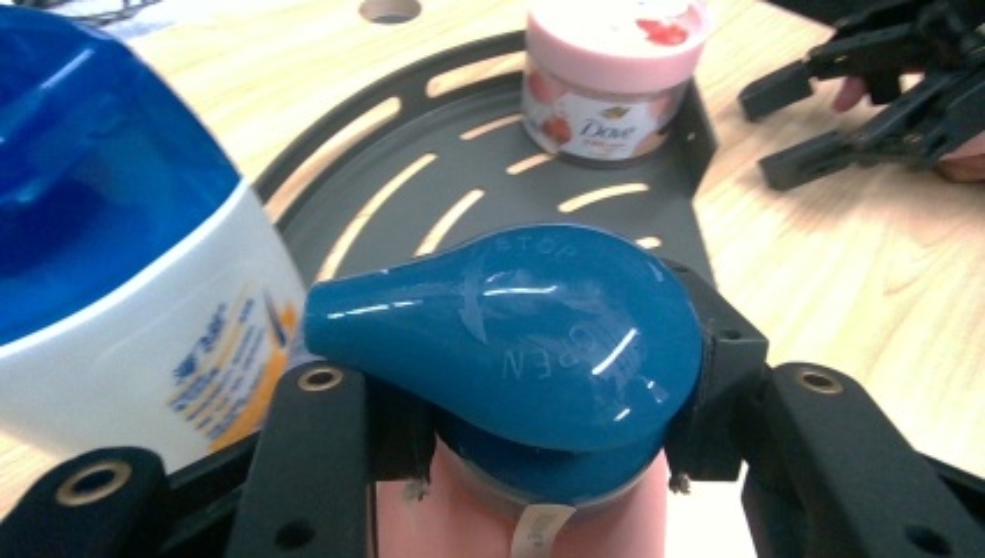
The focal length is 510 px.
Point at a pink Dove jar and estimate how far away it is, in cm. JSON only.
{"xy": [614, 49], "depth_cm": 24.0}
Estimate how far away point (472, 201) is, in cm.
27.7
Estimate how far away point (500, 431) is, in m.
0.07
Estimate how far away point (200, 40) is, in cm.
36.3
